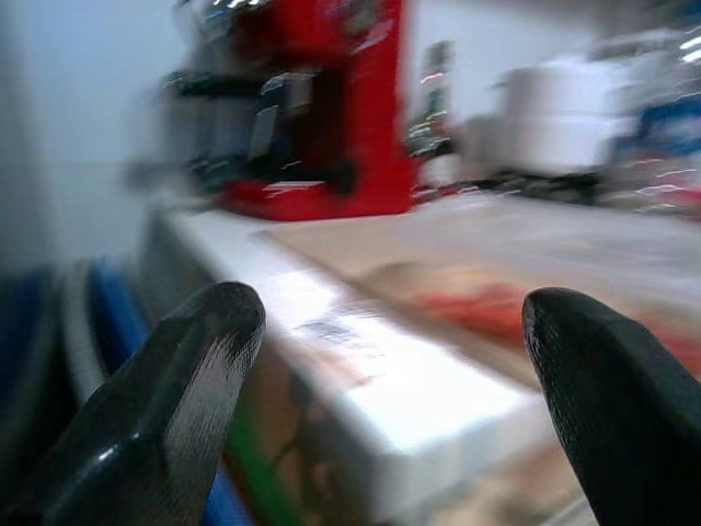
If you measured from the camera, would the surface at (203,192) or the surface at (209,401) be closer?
The surface at (209,401) is nearer the lens.
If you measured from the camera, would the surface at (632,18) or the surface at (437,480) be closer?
The surface at (437,480) is nearer the lens.
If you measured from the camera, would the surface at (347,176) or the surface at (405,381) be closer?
The surface at (405,381) is nearer the lens.
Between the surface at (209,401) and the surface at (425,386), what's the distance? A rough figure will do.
The distance is about 6 inches.
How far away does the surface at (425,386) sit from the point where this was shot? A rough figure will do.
Roughly 8 inches.
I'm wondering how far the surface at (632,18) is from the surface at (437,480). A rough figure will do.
About 43 inches, straight-line.
